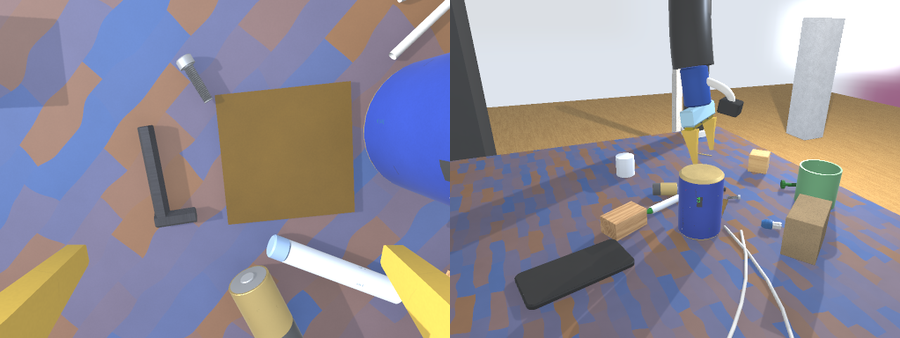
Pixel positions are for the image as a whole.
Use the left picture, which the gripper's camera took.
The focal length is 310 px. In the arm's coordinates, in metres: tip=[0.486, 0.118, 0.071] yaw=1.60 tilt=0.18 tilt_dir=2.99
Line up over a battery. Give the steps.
Battery: pixel (262, 304)
Spot straight below the gripper: (228, 188)
Error right in the image: about 0.018 m
Error up in the image: about -0.061 m
Image right, in the arm's axes = (cos(yaw), sin(yaw)) = (cos(1.60), sin(1.60)) = (-0.029, 1.000)
Image up, in the arm's axes = (-sin(yaw), cos(yaw)) = (-1.000, -0.029)
Move = error right * image right + error up * image up = 0.018 * (-0.029, 1.000) + (-0.061) * (-1.000, -0.029) = (0.060, 0.020) m
Goal = tip + move = (0.486, 0.118) + (0.060, 0.020) = (0.546, 0.138) m
Length of the move = sqrt(0.060^2 + 0.020^2) = 0.063 m
Already lined up (within 0.02 m)? 0.063 >= 0.02, so no
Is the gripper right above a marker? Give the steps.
Marker: pixel (332, 267)
Spot straight below the gripper: (228, 188)
Error right in the image: about 0.060 m
Error up in the image: about -0.046 m
Image right, in the arm's axes = (cos(yaw), sin(yaw)) = (cos(1.60), sin(1.60)) = (-0.029, 1.000)
Image up, in the arm's axes = (-sin(yaw), cos(yaw)) = (-1.000, -0.029)
Move = error right * image right + error up * image up = 0.060 * (-0.029, 1.000) + (-0.046) * (-1.000, -0.029) = (0.044, 0.061) m
Goal = tip + move = (0.486, 0.118) + (0.044, 0.061) = (0.530, 0.179) m
Length of the move = sqrt(0.044^2 + 0.061^2) = 0.075 m
Lined up (within 0.02 m)? 0.075 >= 0.02, so no
